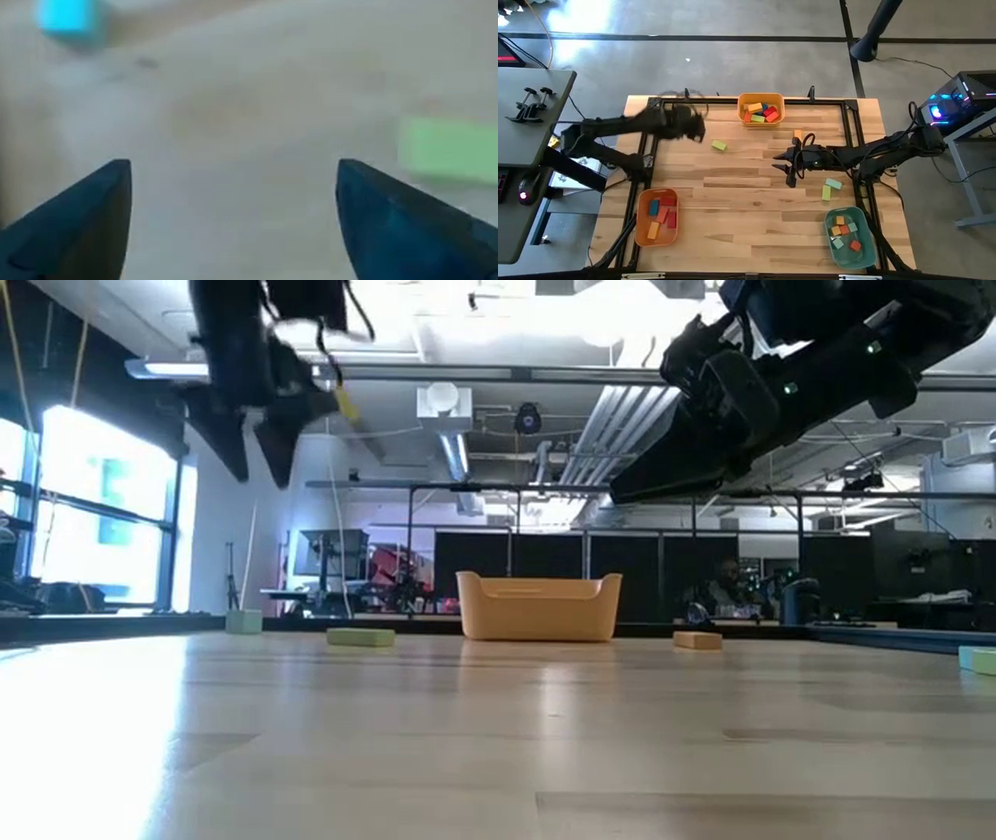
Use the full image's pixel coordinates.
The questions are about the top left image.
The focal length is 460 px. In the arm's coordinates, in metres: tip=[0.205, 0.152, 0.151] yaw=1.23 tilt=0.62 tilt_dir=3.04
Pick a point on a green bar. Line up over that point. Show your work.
Green bar: at (471, 152)
Going straight down, the gripper lands at: (264, 205)
Gap right in the image ≈ 0.118 m
Gap up in the image ≈ 0.028 m
Image right, in the arm's axes = (cos(yaw), sin(yaw)) = (cos(1.23), sin(1.23)) = (0.334, 0.942)
Image up, in the arm's axes = (-sin(yaw), cos(yaw)) = (-0.942, 0.334)
Move = gap right × image right + gap up × image up = 0.118 × (0.334, 0.942) + 0.028 × (-0.942, 0.334) = (0.013, 0.121) m
Goal = tip + move = (0.205, 0.152) + (0.013, 0.121) = (0.218, 0.273) m
Length of the move = √(0.013² + 0.121²) = 0.122 m
Lined up to begin with (within 0.02 m)? 0.122 ≥ 0.02, so no
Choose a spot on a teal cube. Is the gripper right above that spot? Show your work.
Teal cube: at (67, 11)
Going straight down, the gripper lands at: (264, 205)
Gap right in the image ≈ -0.118 m
Gap up in the image ≈ 0.120 m
Image right, in the arm's axes = (cos(yaw), sin(yaw)) = (cos(1.23), sin(1.23)) = (0.334, 0.942)
Image up, in the arm's axes = (-sin(yaw), cos(yaw)) = (-0.942, 0.334)
Move = gap right × image right + gap up × image up = -0.118 × (0.334, 0.942) + 0.120 × (-0.942, 0.334) = (-0.152, -0.071) m
Goal = tip + move = (0.205, 0.152) + (-0.152, -0.071) = (0.053, 0.081) m
Length of the move = √((-0.152)² + (-0.071)²) = 0.168 m
Lined up (within 0.02 m)? 0.168 ≥ 0.02, so no
